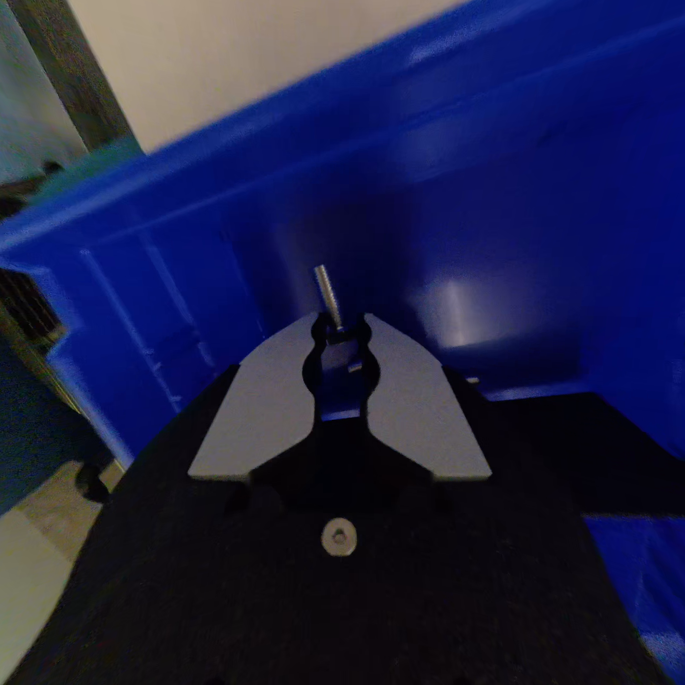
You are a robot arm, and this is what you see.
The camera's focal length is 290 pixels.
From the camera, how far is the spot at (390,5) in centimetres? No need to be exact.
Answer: 12 centimetres
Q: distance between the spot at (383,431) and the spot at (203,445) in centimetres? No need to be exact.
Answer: 4 centimetres
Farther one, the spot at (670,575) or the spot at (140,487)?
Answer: the spot at (670,575)
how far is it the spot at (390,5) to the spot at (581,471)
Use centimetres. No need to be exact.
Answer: 20 centimetres
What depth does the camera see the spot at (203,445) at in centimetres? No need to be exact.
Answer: 7 centimetres
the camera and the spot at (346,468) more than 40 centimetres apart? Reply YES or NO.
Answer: NO
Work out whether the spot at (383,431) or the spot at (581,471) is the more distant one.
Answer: the spot at (581,471)
